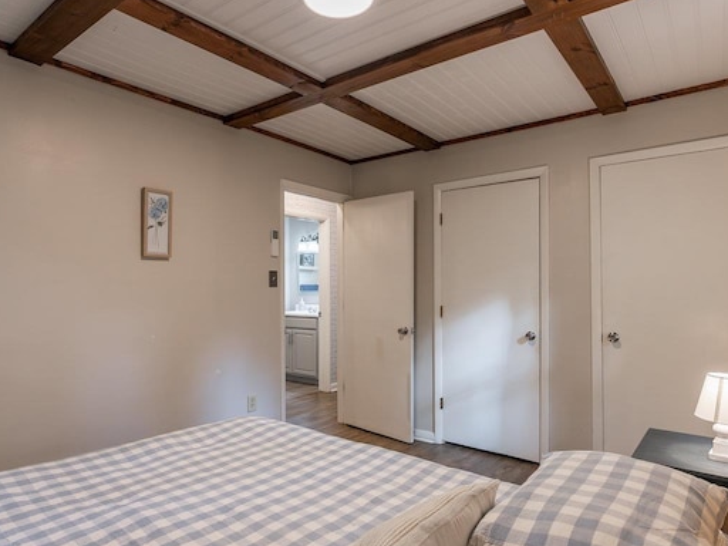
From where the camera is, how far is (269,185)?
138 inches

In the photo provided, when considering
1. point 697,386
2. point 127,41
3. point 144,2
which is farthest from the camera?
point 697,386

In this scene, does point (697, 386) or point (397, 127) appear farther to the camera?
point (397, 127)

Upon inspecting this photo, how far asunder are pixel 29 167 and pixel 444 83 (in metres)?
2.22

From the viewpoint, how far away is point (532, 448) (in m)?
3.28

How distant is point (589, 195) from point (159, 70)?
2.71m

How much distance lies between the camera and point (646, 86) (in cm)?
274

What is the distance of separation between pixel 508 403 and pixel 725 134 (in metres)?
2.11

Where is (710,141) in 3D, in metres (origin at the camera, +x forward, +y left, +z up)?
(2.73, -1.97, 0.75)

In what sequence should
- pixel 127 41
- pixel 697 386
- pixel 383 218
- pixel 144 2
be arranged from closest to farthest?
pixel 144 2
pixel 127 41
pixel 697 386
pixel 383 218

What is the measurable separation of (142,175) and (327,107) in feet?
3.99

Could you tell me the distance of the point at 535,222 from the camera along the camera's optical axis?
3.32 meters

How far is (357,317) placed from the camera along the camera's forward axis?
4133 mm

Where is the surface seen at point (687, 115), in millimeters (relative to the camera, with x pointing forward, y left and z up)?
(2820, -1900, 921)

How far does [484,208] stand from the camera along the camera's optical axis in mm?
3549

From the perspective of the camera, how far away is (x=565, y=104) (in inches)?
118

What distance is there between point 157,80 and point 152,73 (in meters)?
0.09

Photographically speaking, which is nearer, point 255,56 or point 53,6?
point 53,6

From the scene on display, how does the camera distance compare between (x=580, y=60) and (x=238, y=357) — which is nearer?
(x=580, y=60)

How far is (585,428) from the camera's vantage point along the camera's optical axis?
121 inches

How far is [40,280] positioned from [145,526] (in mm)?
1619

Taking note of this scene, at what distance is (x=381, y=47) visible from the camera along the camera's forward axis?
226 cm

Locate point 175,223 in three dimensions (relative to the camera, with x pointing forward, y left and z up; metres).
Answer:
(2.87, 1.18, 0.31)
